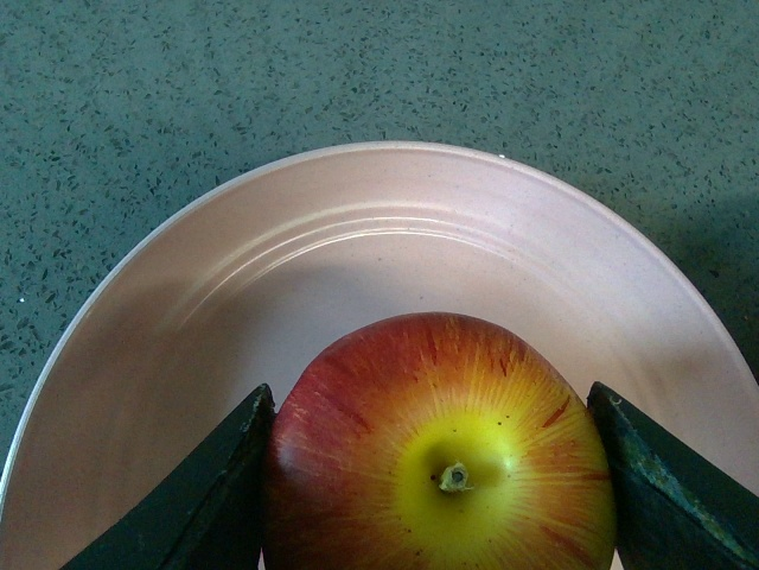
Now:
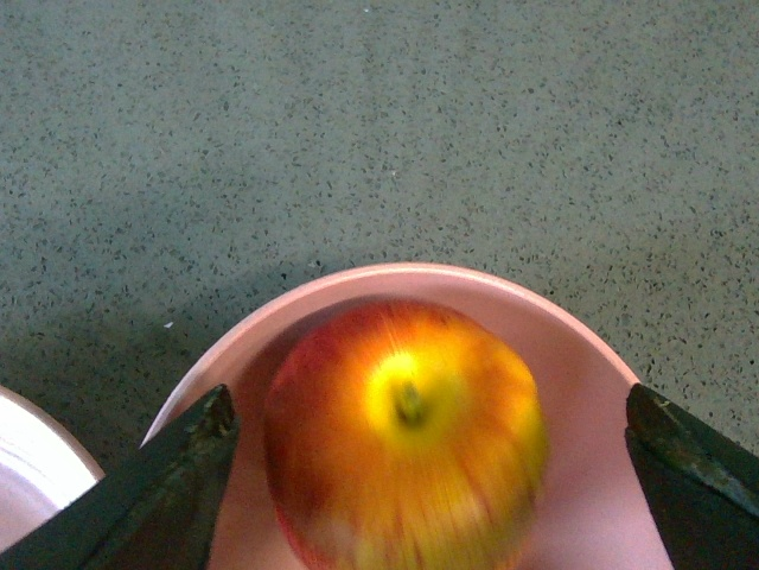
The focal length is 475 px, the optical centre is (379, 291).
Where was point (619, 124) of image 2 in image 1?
out of view
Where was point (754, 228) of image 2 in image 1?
out of view
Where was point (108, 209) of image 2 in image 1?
[605, 102]
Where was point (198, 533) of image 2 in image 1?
on the gripper
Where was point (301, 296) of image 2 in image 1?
moved
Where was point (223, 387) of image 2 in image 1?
on the gripper
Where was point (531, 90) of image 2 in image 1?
out of view
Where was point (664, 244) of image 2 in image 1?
out of view
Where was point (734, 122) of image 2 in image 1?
out of view
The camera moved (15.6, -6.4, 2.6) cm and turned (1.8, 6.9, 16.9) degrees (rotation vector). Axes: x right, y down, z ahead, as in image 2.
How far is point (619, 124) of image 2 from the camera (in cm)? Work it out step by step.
Same point in image 1: out of view, so can't triangulate
Depth ≈ 23.1 cm
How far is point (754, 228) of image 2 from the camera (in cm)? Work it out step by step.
Same point in image 1: out of view, so can't triangulate
Depth ≈ 21.2 cm
